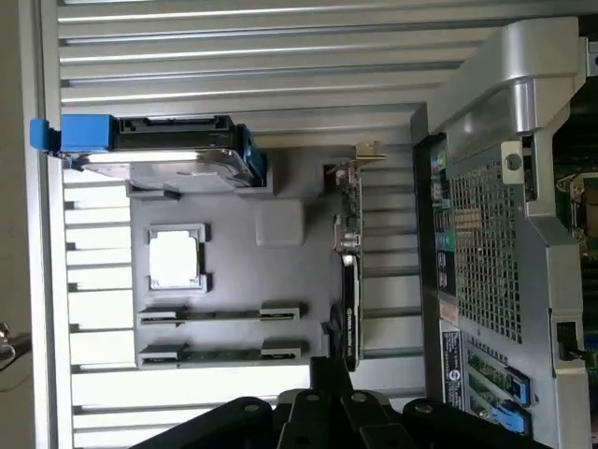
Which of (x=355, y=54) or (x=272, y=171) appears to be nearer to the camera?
(x=272, y=171)

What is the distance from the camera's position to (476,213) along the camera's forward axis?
0.861ft

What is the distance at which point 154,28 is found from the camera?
1.197ft

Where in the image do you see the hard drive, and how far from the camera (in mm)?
(160, 155), 206 mm

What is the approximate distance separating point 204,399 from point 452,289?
254mm

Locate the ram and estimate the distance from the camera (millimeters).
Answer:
[219, 316], 344 millimeters

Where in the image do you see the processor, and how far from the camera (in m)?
[175,256], 0.336 m

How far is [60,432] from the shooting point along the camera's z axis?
35.4cm

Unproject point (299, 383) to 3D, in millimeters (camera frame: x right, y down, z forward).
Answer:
(1, 150, 355)

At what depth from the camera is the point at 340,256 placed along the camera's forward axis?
280 millimetres

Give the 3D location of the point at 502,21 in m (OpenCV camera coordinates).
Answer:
(0.201, -0.205, 0.359)

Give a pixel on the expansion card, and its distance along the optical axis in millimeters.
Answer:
[350,282], 276 millimeters

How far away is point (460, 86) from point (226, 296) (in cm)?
26.0

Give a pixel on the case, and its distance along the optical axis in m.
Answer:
(486, 234), 0.250 m

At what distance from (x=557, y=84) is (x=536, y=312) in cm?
12.3

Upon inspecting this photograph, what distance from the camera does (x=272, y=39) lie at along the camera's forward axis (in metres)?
0.366

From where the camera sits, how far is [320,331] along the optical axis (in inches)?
13.69

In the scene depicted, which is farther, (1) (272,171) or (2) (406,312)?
(2) (406,312)

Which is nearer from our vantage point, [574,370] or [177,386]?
[574,370]

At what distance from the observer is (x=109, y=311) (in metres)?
0.356

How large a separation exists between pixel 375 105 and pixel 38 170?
33.6 cm

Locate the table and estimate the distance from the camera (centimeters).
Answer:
(234, 56), 36.6 centimeters

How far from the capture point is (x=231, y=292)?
1.144 ft
